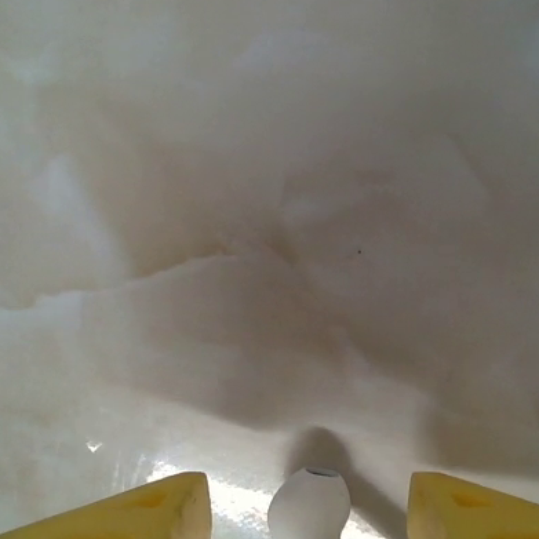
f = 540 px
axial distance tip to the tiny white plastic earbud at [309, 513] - 0.006 m
